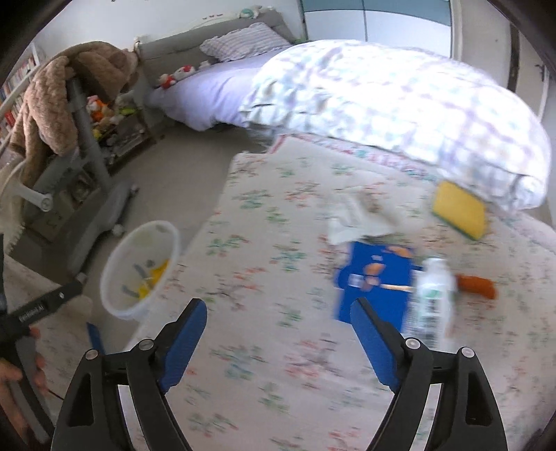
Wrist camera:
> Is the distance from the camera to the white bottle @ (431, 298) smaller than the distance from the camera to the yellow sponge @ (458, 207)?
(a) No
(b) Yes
(b) Yes
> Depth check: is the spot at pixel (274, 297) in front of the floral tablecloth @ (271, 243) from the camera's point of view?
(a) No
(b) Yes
(b) Yes
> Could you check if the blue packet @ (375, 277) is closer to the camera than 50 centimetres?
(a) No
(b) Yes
(b) Yes
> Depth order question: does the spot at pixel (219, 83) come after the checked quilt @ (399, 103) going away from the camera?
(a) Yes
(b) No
(a) Yes
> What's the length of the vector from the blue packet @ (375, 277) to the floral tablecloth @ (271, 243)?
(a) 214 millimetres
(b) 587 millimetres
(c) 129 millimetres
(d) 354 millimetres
(c) 129 millimetres
